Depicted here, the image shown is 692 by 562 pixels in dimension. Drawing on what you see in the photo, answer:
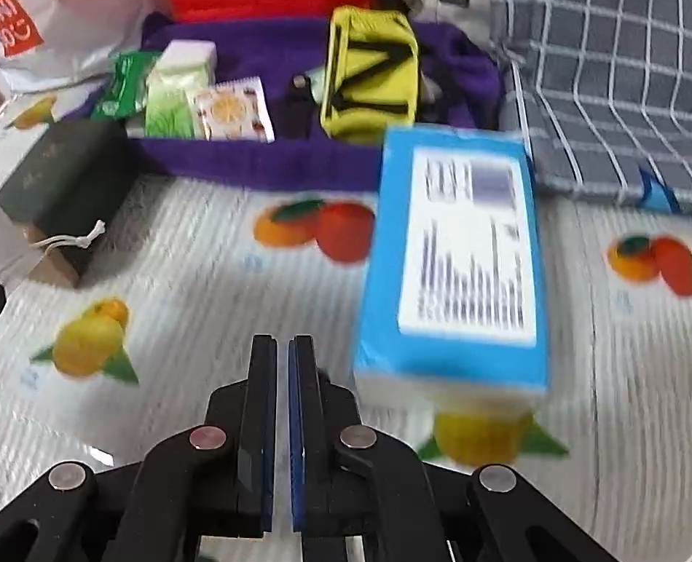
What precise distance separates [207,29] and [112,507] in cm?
47.9

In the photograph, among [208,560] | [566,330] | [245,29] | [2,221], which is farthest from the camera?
[245,29]

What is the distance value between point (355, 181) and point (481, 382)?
174mm

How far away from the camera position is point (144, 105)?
0.338 meters

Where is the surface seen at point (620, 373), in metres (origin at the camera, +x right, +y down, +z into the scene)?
(0.165, 0.058, 0.228)

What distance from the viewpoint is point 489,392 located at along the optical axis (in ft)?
0.611

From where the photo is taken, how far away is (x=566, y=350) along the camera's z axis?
239mm

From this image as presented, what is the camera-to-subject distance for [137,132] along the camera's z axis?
33.0 cm

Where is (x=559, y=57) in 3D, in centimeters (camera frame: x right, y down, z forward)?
(19.4, -18.6, 32.7)

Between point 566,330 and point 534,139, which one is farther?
point 534,139

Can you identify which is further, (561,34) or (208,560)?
(561,34)

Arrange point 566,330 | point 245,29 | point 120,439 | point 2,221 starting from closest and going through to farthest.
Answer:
point 2,221
point 120,439
point 566,330
point 245,29

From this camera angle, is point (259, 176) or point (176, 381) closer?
point (176, 381)

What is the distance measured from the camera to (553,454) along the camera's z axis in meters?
0.208

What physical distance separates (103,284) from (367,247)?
183mm

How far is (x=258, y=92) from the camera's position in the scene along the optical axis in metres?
0.343

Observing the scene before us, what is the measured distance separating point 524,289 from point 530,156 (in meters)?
0.134

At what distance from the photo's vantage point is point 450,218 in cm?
22.2

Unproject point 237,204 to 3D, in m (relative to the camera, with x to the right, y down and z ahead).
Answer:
(-0.077, -0.055, 0.311)

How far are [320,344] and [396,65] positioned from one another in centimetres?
20.4

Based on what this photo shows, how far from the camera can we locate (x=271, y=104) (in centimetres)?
37.2

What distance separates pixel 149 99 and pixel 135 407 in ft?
0.819

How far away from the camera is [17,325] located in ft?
0.857
